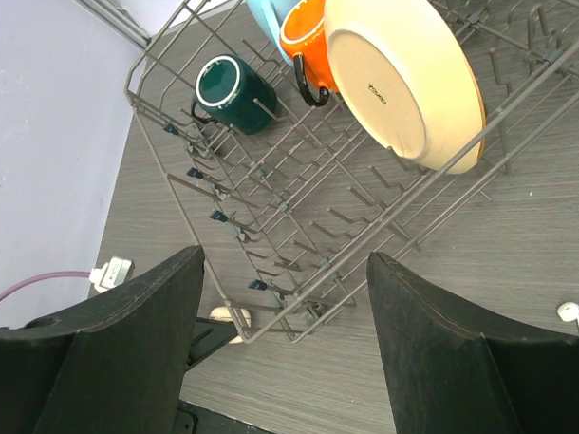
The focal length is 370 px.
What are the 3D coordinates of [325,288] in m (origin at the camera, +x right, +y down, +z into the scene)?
(0.044, 0.088, 0.459)

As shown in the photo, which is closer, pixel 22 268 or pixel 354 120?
pixel 354 120

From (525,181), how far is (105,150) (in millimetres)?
796

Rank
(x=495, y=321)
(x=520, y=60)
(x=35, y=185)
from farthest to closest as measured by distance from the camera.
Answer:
(x=35, y=185)
(x=520, y=60)
(x=495, y=321)

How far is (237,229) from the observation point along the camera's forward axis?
449mm

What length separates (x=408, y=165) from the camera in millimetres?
439

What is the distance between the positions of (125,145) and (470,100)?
2.322 feet

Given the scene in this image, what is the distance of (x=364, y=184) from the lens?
1.526ft

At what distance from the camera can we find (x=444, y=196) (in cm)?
41.1

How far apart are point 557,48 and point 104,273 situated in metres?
0.535

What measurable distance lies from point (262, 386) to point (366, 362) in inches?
5.63

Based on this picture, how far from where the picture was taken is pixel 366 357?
0.409 meters

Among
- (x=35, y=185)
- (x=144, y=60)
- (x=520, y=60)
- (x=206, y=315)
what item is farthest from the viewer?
(x=144, y=60)

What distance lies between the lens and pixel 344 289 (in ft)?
1.407

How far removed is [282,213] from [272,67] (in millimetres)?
238

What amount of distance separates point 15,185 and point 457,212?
29.09 inches

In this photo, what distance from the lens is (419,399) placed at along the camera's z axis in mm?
91

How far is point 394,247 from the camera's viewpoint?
42.5cm

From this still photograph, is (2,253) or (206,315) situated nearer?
(206,315)

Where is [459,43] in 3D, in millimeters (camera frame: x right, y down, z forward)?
(200, -204, 432)

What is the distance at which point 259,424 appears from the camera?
0.454 m

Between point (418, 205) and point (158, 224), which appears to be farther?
point (158, 224)

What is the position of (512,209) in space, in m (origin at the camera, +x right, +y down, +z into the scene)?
(0.226, -0.008, 0.373)
